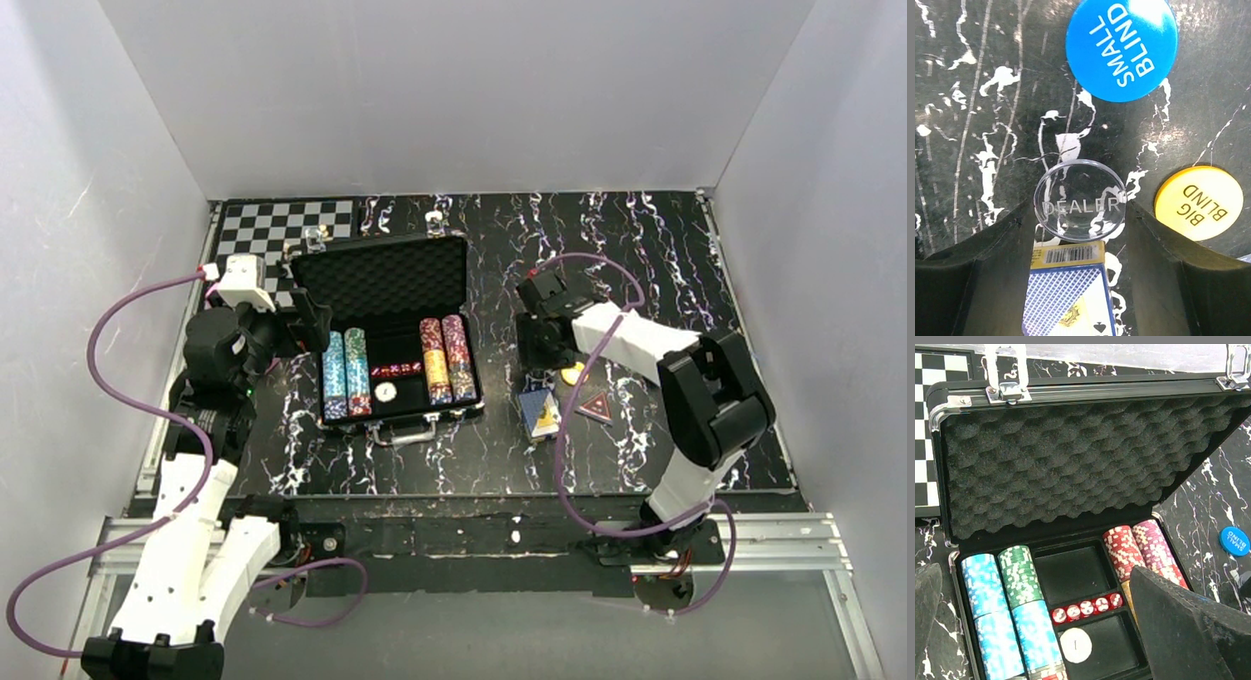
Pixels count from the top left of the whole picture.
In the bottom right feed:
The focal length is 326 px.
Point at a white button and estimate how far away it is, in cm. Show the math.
Position in the image: (1077, 645)
Edge pixels: (1068, 629), (1084, 660)
Span in pixels = √((1084 - 1068)² + (660 - 629)²) = 35 px
Real span ≈ 3.9 cm
Distance from the camera = focal length × real span / span in pixels = 326 × 3.9 / 35 = 36.3 cm
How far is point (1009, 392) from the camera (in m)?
0.208
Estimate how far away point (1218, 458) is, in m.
0.594
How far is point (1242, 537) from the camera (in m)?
0.515
